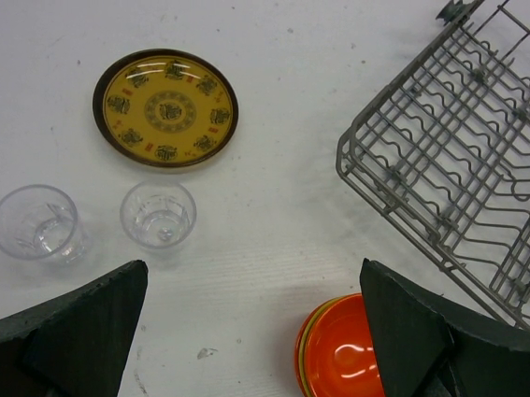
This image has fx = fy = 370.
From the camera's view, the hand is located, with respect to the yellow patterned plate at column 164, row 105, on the right.
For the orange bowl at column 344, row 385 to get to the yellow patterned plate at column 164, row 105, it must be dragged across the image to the left.
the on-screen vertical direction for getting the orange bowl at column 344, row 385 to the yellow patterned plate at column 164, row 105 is up
